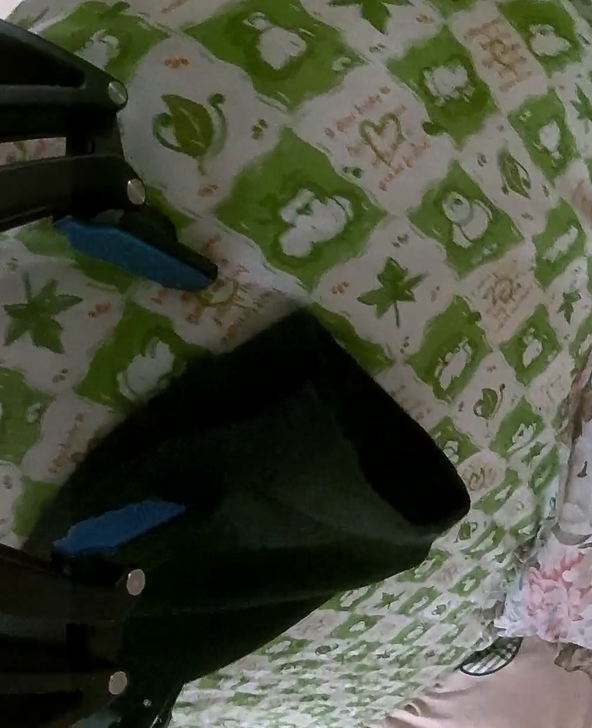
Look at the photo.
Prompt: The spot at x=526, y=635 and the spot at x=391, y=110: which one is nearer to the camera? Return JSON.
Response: {"value": "spot at x=391, y=110"}

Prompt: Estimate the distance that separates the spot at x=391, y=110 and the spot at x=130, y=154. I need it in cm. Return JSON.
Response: {"value_cm": 8.7}

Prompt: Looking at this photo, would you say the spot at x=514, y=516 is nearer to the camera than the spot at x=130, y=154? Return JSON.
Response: {"value": false}

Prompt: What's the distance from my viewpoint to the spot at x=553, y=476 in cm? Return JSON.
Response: {"value_cm": 25.6}

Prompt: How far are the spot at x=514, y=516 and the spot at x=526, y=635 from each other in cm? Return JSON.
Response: {"value_cm": 24.7}

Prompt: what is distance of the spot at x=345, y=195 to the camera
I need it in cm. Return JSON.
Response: {"value_cm": 11.4}

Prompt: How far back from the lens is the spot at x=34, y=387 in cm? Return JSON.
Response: {"value_cm": 10.5}

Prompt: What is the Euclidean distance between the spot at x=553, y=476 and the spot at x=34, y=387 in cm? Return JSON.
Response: {"value_cm": 36.0}

